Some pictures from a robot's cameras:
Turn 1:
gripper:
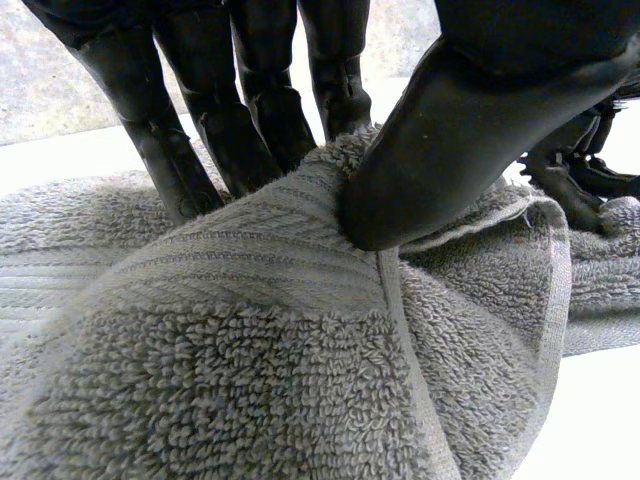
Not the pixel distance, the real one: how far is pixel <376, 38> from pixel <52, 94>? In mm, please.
Looks like 666 mm.
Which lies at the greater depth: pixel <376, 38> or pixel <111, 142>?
pixel <376, 38>
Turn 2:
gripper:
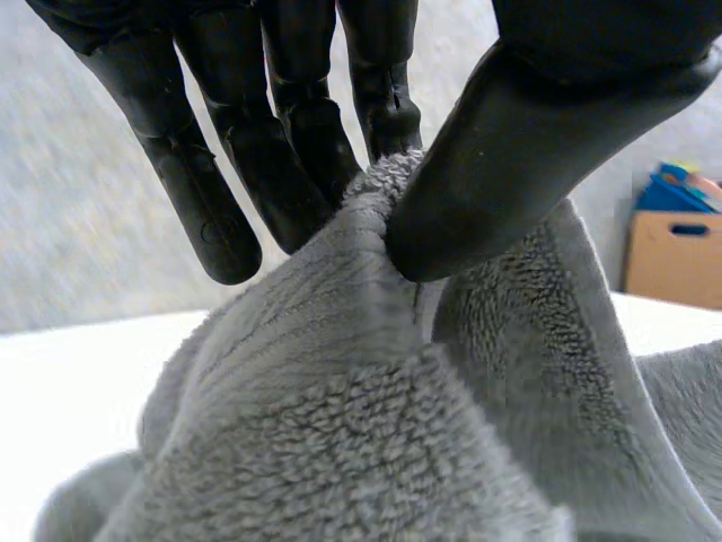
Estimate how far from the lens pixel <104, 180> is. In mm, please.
About 549 mm from the camera.
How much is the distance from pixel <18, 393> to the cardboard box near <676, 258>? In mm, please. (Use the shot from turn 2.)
It comes to 1354 mm.
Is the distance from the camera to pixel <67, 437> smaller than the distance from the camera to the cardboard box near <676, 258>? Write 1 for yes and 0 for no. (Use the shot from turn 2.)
1
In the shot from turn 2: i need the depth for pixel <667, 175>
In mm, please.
Approximately 1203 mm.
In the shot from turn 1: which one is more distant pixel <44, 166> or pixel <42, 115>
Pixel <42, 115> lies farther out.
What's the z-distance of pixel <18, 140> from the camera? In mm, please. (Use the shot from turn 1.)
I'd estimate 597 mm.
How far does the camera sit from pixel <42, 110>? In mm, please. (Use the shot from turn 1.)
Around 600 mm.
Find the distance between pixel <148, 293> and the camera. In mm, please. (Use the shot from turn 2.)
Depth: 599 mm.
